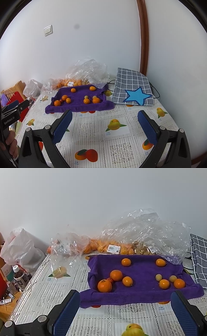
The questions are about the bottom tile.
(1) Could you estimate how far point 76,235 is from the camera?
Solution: I'd say 57.2 centimeters.
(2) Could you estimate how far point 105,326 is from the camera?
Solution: I'd say 28.7 centimeters.
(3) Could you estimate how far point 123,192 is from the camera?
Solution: I'd say 56.3 centimeters.
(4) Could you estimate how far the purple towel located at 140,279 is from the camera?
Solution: I'd say 43.3 centimeters.
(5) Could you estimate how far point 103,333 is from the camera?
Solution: I'd say 26.8 centimeters.
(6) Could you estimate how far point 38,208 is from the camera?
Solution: I'd say 62.2 centimeters.
